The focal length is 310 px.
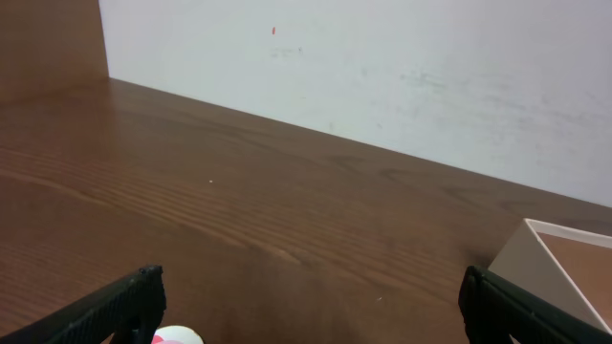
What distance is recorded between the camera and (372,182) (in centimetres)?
49.5

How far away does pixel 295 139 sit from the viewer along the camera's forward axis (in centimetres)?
57.3

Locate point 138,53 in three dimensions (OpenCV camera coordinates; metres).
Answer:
(-0.343, -0.242, 0.621)

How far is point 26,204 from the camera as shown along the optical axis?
12.60 inches

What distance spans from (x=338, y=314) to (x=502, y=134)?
0.45 metres

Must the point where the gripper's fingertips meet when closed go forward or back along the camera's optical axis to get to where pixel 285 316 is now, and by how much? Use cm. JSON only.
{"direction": "forward", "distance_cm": 17.4}

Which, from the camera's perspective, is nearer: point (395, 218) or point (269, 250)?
point (269, 250)

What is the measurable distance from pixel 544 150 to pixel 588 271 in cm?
30.9

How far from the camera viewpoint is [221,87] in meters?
0.62

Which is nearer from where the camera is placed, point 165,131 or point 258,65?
point 165,131

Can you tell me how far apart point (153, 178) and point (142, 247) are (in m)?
0.12

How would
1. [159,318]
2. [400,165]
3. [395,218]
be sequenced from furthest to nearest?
[400,165] → [395,218] → [159,318]

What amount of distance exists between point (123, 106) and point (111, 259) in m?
0.38

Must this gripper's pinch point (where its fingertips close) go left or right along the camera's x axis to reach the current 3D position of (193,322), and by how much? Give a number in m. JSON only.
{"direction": "left", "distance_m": 0.092}

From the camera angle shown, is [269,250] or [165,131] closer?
[269,250]

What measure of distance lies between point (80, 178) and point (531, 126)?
0.68m

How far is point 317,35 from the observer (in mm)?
525

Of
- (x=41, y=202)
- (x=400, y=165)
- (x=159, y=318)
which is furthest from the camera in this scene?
(x=400, y=165)

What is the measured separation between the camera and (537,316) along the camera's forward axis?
0.06 m

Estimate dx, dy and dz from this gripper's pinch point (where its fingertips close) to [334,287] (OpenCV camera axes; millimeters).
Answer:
(27, 79, 211)

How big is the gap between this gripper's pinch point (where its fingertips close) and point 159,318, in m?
0.05

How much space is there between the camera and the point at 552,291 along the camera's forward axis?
23.5 cm

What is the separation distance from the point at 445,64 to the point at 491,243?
0.29 m

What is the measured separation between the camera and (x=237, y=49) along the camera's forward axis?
1.869 ft

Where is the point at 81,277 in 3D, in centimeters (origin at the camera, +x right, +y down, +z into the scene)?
(-19.5, 9.0, 26.4)

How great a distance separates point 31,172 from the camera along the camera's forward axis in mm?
364

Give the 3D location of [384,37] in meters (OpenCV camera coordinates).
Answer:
(0.125, -0.221, 0.505)
